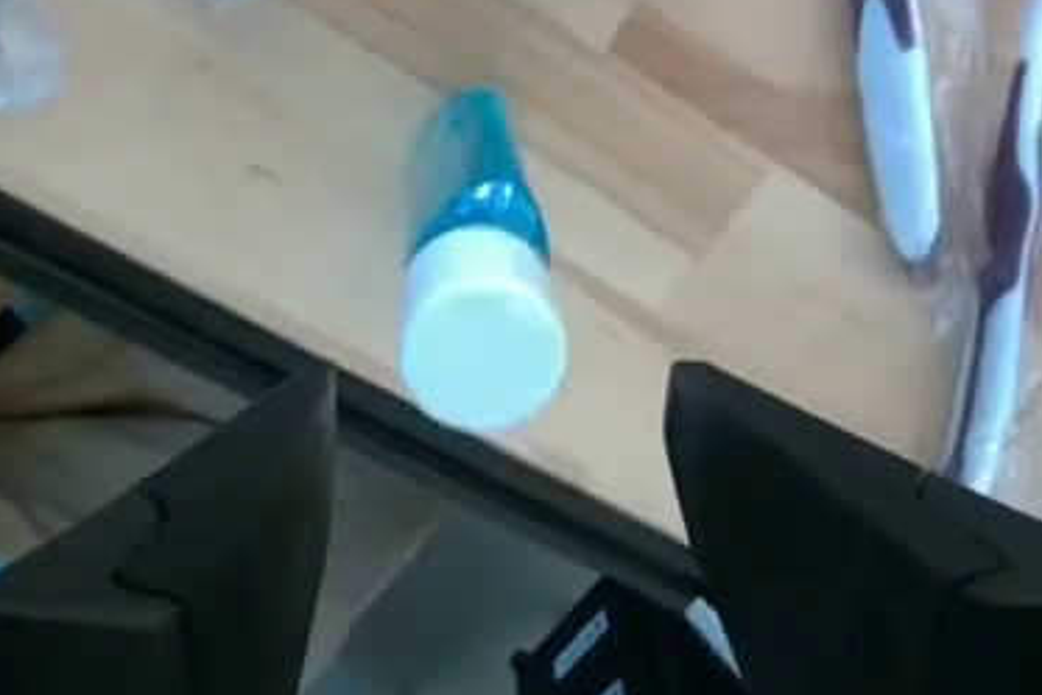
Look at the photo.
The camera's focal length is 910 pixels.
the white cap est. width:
2.0cm
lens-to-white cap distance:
11.4cm
